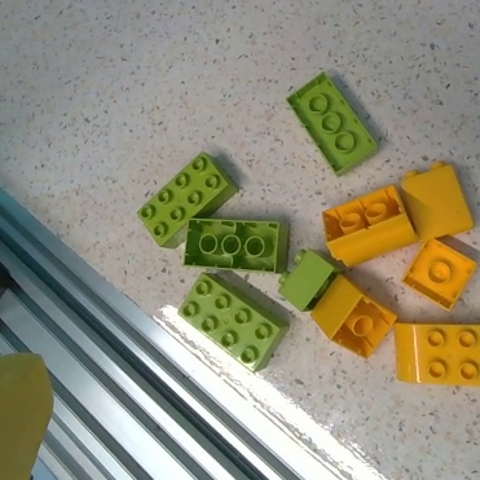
Do you disagree or agree: the gripper isn't to the left of the orange lego at pixel 369,227 in the wrist camera image.

disagree

Suppose a robot labels objects in order along a horizontal pass, and the orange lego at pixel 369,227 gets an earlier label than the six-stud green brick at pixel 237,324. Did it start at the right or left?

right

